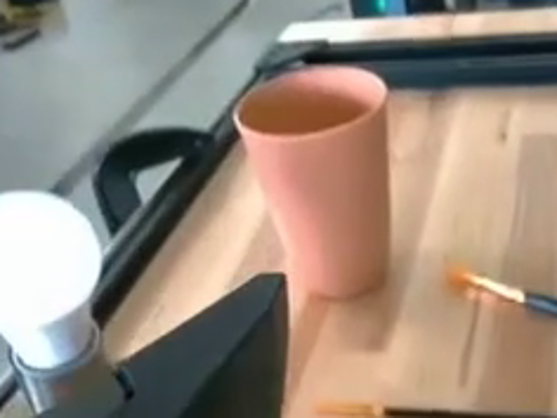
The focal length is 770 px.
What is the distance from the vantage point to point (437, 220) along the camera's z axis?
0.52 m

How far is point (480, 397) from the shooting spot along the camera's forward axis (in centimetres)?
38.1

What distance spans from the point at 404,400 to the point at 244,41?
10.279 ft

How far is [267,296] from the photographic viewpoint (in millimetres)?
98

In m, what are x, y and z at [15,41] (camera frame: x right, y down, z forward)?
(-1.299, -0.842, 4.005)

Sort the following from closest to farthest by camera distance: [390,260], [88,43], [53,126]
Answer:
1. [390,260]
2. [53,126]
3. [88,43]

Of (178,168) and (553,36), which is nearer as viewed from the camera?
(178,168)

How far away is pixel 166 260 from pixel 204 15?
339.8cm

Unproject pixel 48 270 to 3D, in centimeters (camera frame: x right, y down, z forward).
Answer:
(-9.1, 2.4, 32.2)

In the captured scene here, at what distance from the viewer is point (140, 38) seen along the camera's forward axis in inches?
145.57

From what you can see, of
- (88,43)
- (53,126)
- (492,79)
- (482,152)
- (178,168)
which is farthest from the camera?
(88,43)

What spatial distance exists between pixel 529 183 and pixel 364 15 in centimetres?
182.7

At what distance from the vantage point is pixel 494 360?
0.40m

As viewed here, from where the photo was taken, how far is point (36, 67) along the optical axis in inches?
143.45

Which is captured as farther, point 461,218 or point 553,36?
point 553,36

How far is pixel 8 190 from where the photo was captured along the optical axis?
104.28 inches

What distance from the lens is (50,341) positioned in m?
0.34

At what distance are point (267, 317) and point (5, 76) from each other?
147.90 inches

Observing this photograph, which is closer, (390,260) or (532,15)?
(390,260)

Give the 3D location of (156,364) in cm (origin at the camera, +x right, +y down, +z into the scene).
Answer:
(-1.2, 1.6, 8.0)

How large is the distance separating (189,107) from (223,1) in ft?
4.04

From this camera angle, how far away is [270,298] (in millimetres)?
97

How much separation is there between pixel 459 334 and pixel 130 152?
0.31m
